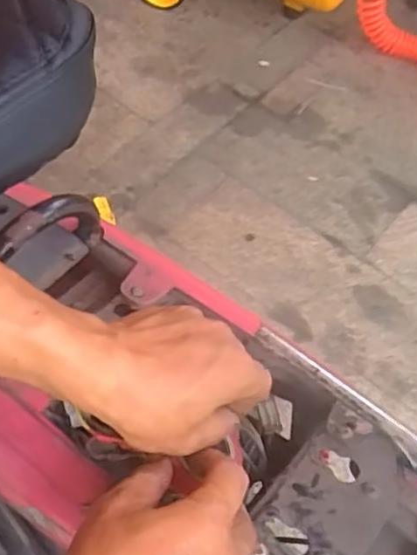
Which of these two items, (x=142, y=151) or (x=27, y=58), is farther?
(x=142, y=151)

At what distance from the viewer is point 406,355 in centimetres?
112.1

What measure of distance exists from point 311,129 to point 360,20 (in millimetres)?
323

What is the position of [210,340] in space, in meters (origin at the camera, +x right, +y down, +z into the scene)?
(0.001, 0.034, 0.365)

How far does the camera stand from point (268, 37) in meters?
1.529

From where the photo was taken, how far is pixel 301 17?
1.570 metres

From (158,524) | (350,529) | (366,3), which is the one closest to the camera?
(158,524)

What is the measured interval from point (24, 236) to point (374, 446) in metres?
0.269

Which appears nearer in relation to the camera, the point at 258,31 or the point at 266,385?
the point at 266,385

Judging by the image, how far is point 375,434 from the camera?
1.452 ft

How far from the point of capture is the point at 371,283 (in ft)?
3.906

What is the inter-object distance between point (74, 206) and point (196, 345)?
17.5 cm

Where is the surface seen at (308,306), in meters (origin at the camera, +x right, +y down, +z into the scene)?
(0.170, 0.049, 1.149)

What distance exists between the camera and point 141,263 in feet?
1.721

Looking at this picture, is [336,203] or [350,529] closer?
[350,529]

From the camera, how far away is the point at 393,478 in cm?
42.7

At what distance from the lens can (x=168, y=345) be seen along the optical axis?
357 mm

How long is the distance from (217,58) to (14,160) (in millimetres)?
1190

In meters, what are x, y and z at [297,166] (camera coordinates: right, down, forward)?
(0.176, -0.221, 1.320)

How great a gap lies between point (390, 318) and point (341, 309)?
8.5 cm

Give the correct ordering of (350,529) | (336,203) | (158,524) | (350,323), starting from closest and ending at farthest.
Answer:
(158,524) < (350,529) < (350,323) < (336,203)

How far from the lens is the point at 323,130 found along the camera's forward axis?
1.380 m

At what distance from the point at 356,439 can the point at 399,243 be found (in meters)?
0.860
